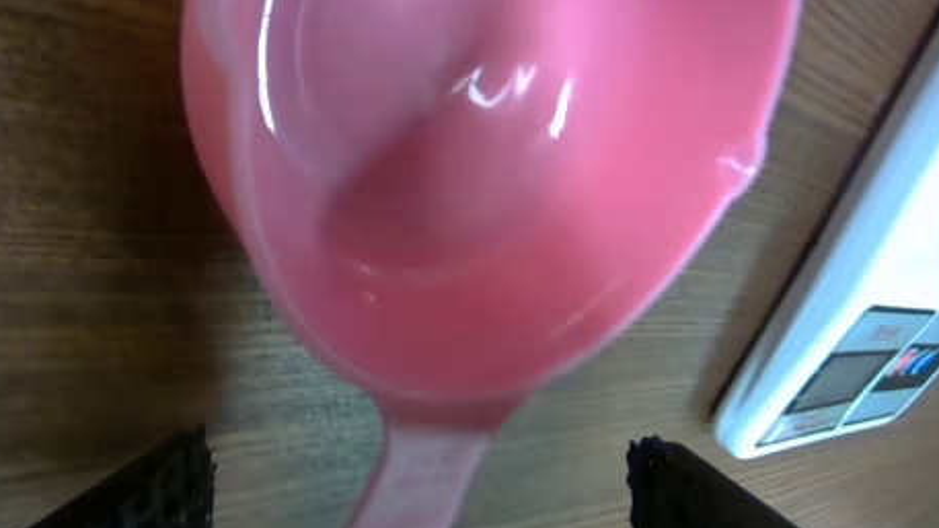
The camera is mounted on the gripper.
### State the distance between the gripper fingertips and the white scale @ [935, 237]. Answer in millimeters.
172 millimeters

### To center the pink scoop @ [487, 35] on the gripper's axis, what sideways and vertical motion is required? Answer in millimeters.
right: 8 millimeters, then up: 56 millimeters

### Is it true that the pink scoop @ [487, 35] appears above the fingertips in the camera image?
yes

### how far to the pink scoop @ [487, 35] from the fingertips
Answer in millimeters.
62 millimeters

